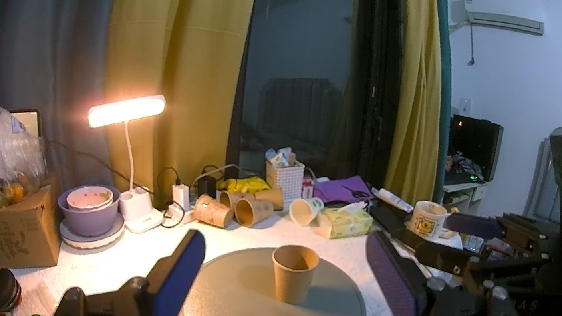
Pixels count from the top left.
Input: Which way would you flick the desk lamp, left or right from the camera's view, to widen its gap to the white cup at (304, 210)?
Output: left
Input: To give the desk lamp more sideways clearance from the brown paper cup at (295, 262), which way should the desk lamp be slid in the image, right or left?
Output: left
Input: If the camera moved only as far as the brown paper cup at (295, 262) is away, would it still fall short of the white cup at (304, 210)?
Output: yes
